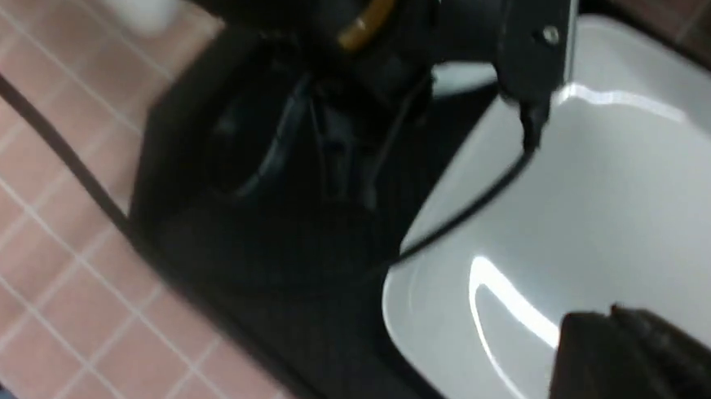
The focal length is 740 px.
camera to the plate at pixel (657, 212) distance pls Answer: about 43.8cm
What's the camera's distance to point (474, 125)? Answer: about 45.7cm
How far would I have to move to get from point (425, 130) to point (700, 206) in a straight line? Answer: about 16.6cm
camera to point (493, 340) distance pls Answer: about 42.4cm
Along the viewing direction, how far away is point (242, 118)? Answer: about 46.5cm
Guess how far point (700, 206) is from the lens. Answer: about 43.8cm
